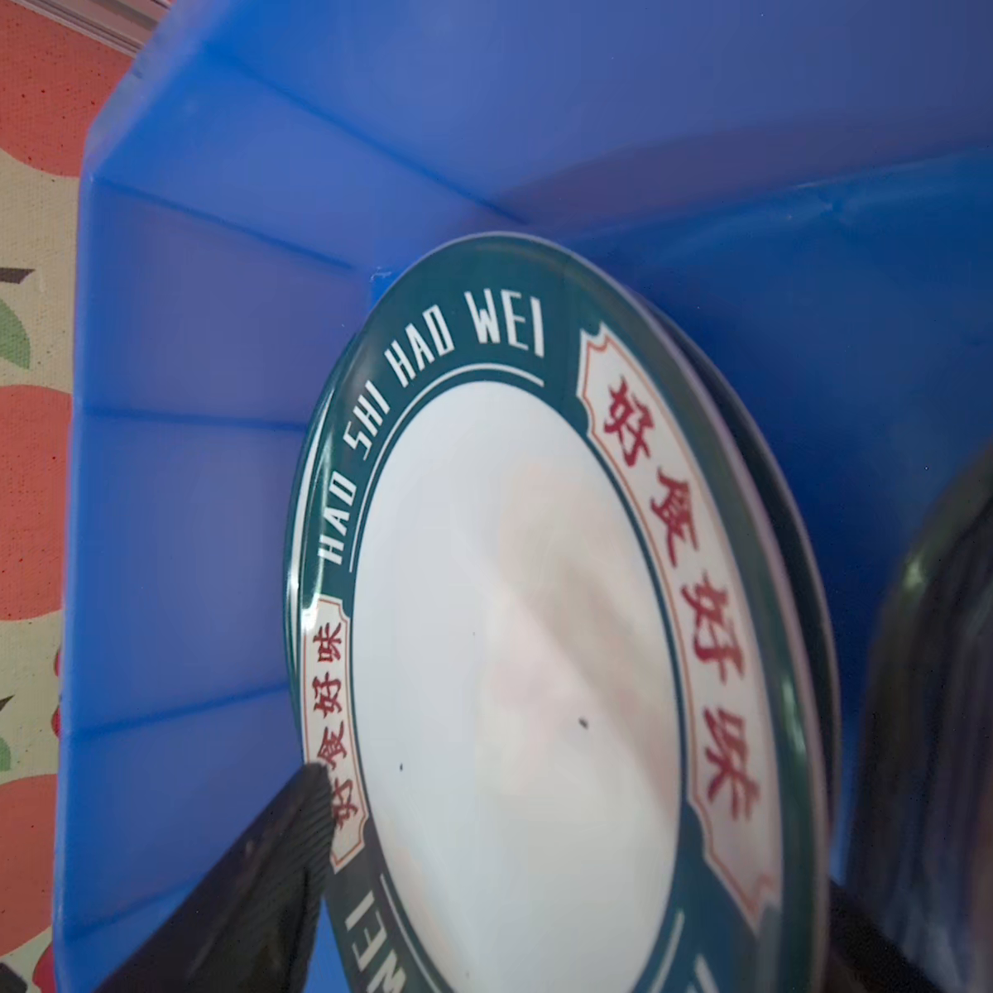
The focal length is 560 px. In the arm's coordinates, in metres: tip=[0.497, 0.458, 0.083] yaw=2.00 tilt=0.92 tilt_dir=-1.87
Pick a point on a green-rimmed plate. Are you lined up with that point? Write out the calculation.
Green-rimmed plate: pixel (554, 688)
Going straight down, the gripper lands at: (561, 763)
Error right in the picture ~ -0.002 m
Error up in the picture ~ 0.013 m
Picture right, in the arm's axes = (cos(yaw), sin(yaw)) = (cos(2.00), sin(2.00)) = (-0.416, 0.909)
Picture up, in the arm's axes = (-sin(yaw), cos(yaw)) = (-0.909, -0.416)
Move = error right * picture right + error up * picture up = -0.002 * (-0.416, 0.909) + 0.013 * (-0.909, -0.416) = (-0.011, -0.007) m
New position = tip + move = (0.497, 0.458) + (-0.011, -0.007) = (0.486, 0.451) m
Distance to move = sqrt((-0.011)**2 + (-0.007)**2) = 0.013 m
Lined up (within 0.02 m)? 0.013 < 0.02, so yes
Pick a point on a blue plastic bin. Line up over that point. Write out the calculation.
Blue plastic bin: pixel (322, 136)
Going straight down, the gripper lands at: (561, 763)
Error right in the picture ~ -0.038 m
Error up in the picture ~ 0.120 m
Picture right, in the arm's axes = (cos(yaw), sin(yaw)) = (cos(2.00), sin(2.00)) = (-0.416, 0.909)
Picture up, in the arm's axes = (-sin(yaw), cos(yaw)) = (-0.909, -0.416)
Move = error right * picture right + error up * picture up = -0.038 * (-0.416, 0.909) + 0.120 * (-0.909, -0.416) = (-0.093, -0.084) m
New position = tip + move = (0.497, 0.458) + (-0.093, -0.084) = (0.404, 0.374) m
Distance to move = sqrt((-0.093)**2 + (-0.084)**2) = 0.125 m
Lined up already (within 0.02 m)? 0.125 >= 0.02, so no
